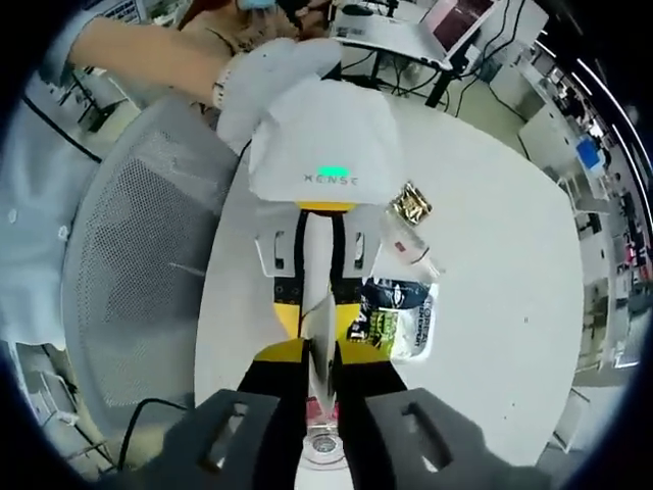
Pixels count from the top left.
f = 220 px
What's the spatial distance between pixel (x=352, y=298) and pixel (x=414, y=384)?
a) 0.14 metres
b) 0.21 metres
b
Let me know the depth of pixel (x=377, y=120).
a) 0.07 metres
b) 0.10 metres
a
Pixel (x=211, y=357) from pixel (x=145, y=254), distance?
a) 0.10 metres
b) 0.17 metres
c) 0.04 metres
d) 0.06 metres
b
